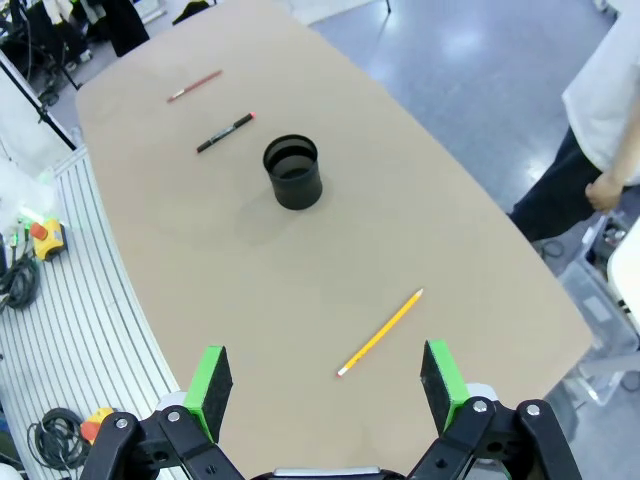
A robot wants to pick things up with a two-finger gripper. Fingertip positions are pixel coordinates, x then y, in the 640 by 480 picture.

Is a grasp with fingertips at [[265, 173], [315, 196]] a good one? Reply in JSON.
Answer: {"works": true}

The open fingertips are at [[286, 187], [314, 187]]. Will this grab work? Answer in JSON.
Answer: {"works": false, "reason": "finger_hits_object"}

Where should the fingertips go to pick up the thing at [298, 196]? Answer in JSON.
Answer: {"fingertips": [[268, 189], [324, 178]]}

